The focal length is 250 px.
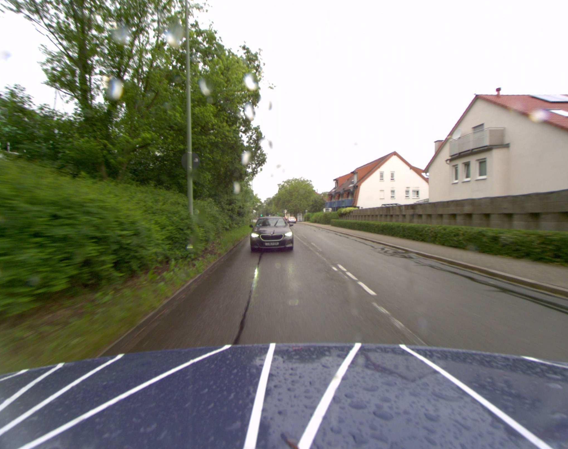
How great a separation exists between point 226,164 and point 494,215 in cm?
1483

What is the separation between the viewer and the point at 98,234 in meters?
4.00

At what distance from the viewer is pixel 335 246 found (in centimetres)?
1301

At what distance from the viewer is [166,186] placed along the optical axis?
39.4ft

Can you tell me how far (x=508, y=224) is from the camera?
963cm

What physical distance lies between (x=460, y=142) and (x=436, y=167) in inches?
184

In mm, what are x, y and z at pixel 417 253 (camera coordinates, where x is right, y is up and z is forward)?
(5247, -1131, 10314)

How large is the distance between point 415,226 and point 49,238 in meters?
15.0

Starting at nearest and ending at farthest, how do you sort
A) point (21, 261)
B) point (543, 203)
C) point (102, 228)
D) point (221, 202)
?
point (21, 261), point (102, 228), point (543, 203), point (221, 202)

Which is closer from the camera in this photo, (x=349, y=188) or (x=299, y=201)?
(x=349, y=188)

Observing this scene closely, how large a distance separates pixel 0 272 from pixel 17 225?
0.59 m

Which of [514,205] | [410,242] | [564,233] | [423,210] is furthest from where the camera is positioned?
[423,210]

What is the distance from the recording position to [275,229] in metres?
12.0

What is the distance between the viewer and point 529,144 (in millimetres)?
15435

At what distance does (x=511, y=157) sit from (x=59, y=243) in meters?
22.3

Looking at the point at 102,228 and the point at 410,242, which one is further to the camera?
the point at 410,242

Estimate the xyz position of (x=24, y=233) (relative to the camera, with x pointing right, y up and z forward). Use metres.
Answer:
(-3.30, -0.11, 3.06)

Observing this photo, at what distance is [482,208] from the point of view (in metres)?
10.8

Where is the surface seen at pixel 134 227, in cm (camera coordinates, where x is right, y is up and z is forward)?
(-326, -7, 535)

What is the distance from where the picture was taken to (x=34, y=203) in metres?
3.30

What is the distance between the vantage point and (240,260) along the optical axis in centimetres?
939

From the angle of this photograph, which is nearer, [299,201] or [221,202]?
[221,202]

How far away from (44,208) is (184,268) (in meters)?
3.89
